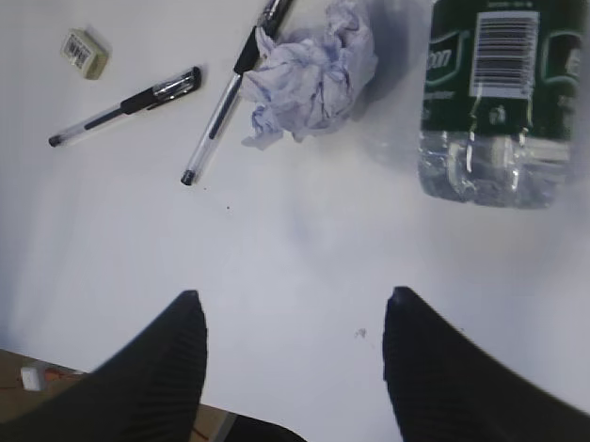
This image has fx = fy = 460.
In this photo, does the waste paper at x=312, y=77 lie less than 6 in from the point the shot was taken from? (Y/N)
N.
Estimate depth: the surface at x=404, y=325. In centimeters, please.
About 10.0 cm.
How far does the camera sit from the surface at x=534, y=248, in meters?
About 0.229 m.
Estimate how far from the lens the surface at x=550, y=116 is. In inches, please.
About 6.8 in.
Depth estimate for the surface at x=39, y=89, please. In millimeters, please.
About 371 mm.
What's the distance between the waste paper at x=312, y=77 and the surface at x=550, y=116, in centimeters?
About 10.1 cm.
